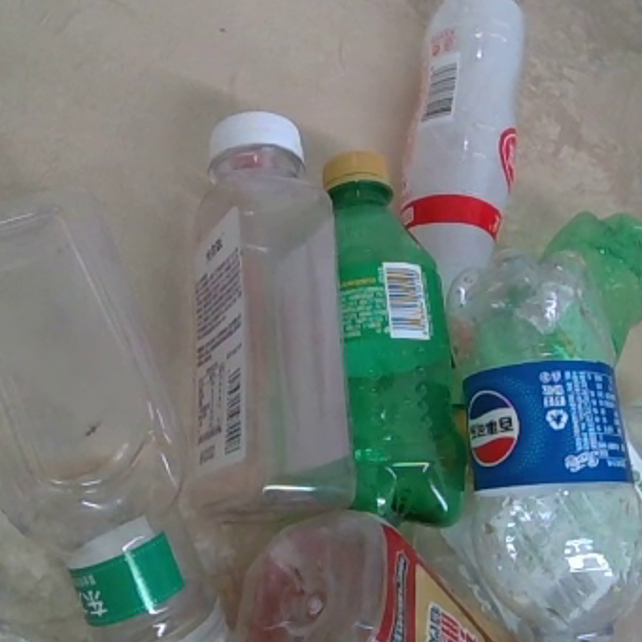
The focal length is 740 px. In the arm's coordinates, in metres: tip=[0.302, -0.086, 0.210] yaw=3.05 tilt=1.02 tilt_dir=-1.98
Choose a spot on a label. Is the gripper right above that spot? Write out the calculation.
Label: pixel (546, 425)
Spot straight below the gripper: (43, 592)
Error right in the picture ~ 0.141 m
Error up in the picture ~ 0.053 m
Picture right, in the arm's axes = (cos(yaw), sin(yaw)) = (cos(3.05), sin(3.05)) = (-0.996, 0.091)
Picture up, in the arm's axes = (-sin(yaw), cos(yaw)) = (-0.091, -0.996)
Move = error right * picture right + error up * picture up = 0.141 * (-0.996, 0.091) + 0.053 * (-0.091, -0.996) = (-0.145, -0.040) m
Goal = tip + move = (0.302, -0.086) + (-0.145, -0.040) = (0.157, -0.126) m
Length of the move = sqrt((-0.145)**2 + (-0.040)**2) = 0.150 m
Lined up (within 0.02 m)? 0.150 >= 0.02, so no
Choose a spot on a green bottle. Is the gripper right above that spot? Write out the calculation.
Green bottle: pixel (412, 452)
Spot straight below the gripper: (43, 592)
Error right in the picture ~ 0.113 m
Error up in the picture ~ 0.049 m
Picture right, in the arm's axes = (cos(yaw), sin(yaw)) = (cos(3.05), sin(3.05)) = (-0.996, 0.091)
Picture up, in the arm's axes = (-sin(yaw), cos(yaw)) = (-0.091, -0.996)
Move = error right * picture right + error up * picture up = 0.113 * (-0.996, 0.091) + 0.049 * (-0.091, -0.996) = (-0.117, -0.039) m
Goal = tip + move = (0.302, -0.086) + (-0.117, -0.039) = (0.185, -0.125) m
Length of the move = sqrt((-0.117)**2 + (-0.039)**2) = 0.123 m
Lined up (within 0.02 m)? 0.123 >= 0.02, so no
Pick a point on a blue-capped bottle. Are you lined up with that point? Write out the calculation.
Blue-capped bottle: pixel (559, 514)
Spot straight below the gripper: (43, 592)
Error right in the picture ~ 0.145 m
Error up in the picture ~ 0.024 m
Picture right, in the arm's axes = (cos(yaw), sin(yaw)) = (cos(3.05), sin(3.05)) = (-0.996, 0.091)
Picture up, in the arm's axes = (-sin(yaw), cos(yaw)) = (-0.091, -0.996)
Move = error right * picture right + error up * picture up = 0.145 * (-0.996, 0.091) + 0.024 * (-0.091, -0.996) = (-0.147, -0.011) m
Goal = tip + move = (0.302, -0.086) + (-0.147, -0.011) = (0.155, -0.097) m
Length of the move = sqrt((-0.147)**2 + (-0.011)**2) = 0.147 m
Lined up (within 0.02 m)? 0.147 >= 0.02, so no
